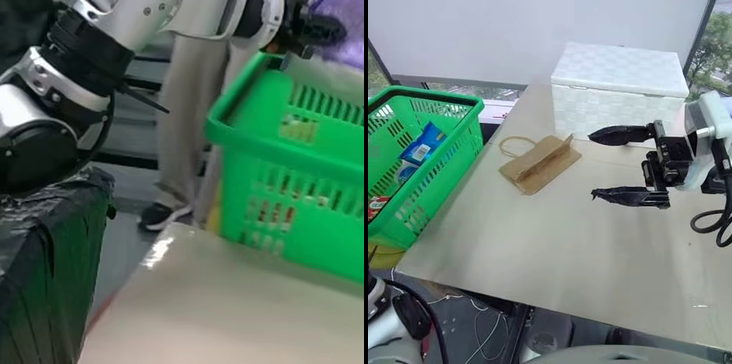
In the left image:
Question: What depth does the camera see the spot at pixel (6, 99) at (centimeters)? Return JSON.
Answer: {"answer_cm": 35.8}

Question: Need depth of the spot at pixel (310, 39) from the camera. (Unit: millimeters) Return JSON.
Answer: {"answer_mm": 438}

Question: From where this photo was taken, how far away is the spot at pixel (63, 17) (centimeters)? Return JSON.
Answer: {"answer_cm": 36.0}

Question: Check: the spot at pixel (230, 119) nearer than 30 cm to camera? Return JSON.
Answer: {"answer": false}

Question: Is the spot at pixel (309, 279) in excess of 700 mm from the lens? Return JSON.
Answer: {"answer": false}

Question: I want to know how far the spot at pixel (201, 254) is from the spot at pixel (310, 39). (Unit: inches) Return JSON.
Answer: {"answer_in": 8.5}

